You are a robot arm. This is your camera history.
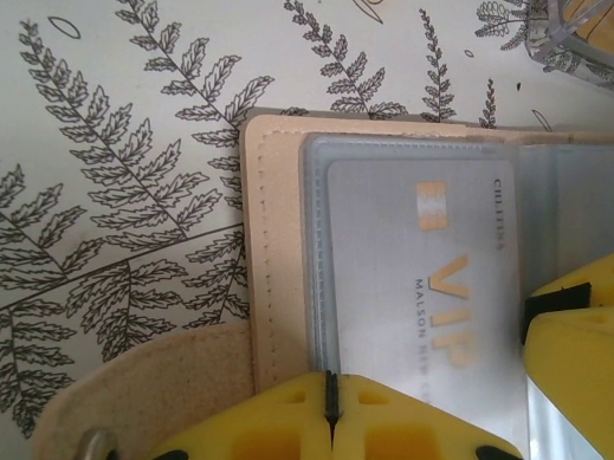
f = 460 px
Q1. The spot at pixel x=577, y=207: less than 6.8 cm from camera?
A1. nope

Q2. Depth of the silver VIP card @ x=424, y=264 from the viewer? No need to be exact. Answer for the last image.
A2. approx. 10 cm

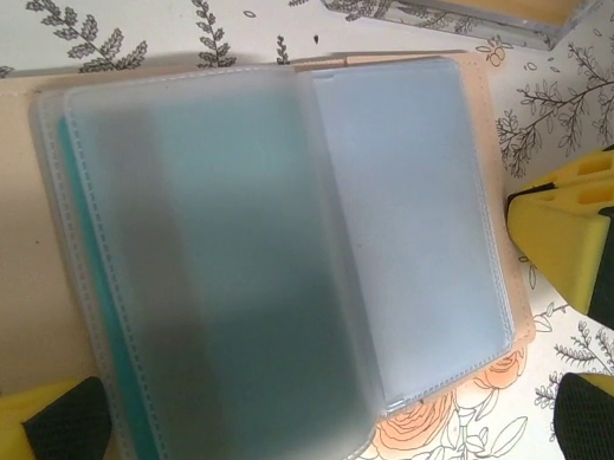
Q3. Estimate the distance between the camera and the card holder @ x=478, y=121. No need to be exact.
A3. approx. 16 cm

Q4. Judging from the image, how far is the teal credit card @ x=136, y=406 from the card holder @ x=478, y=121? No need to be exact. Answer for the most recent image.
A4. approx. 14 cm

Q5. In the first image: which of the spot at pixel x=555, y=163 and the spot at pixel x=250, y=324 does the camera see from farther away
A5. the spot at pixel x=555, y=163

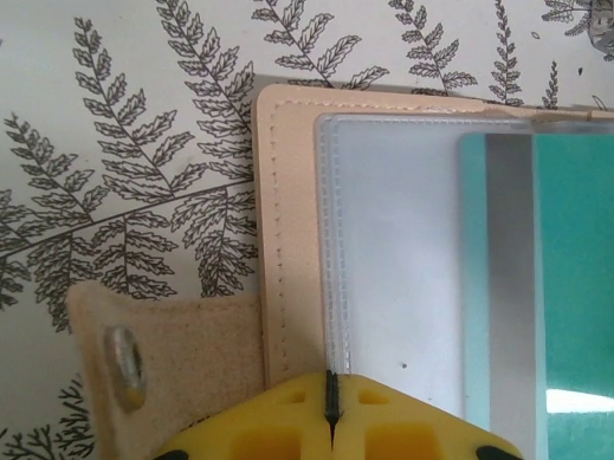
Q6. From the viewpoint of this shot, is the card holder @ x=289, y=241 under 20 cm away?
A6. yep

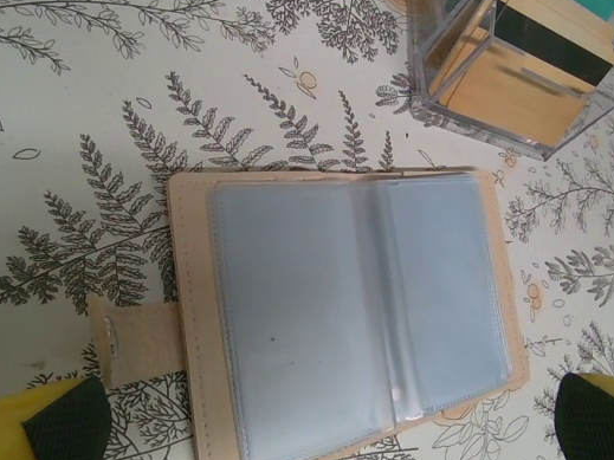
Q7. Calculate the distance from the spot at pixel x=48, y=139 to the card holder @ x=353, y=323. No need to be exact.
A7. approx. 12 cm

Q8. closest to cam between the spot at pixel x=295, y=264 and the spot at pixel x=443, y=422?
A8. the spot at pixel x=295, y=264

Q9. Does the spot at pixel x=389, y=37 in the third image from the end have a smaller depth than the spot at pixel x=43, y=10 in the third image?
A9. nope

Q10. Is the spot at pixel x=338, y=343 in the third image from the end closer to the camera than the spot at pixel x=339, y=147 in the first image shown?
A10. nope

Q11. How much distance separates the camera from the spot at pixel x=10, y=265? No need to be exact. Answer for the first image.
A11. approx. 8 cm

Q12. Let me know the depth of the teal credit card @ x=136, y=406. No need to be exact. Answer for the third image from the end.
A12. approx. 10 cm

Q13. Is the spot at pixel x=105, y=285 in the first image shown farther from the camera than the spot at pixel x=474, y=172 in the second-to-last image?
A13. nope

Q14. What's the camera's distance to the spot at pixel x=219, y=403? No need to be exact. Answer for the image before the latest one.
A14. approx. 9 cm

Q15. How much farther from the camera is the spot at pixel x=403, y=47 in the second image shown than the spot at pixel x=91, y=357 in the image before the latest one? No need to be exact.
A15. 7 cm

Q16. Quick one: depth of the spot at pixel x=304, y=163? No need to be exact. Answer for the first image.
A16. approx. 10 cm

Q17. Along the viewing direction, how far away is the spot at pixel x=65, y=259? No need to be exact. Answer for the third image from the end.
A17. approx. 10 cm

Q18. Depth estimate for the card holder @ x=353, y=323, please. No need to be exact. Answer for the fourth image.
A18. approx. 17 cm

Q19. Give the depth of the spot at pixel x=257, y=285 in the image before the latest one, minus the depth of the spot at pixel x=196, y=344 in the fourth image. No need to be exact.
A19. -5 cm

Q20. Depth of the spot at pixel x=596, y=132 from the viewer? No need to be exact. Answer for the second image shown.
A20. approx. 19 cm

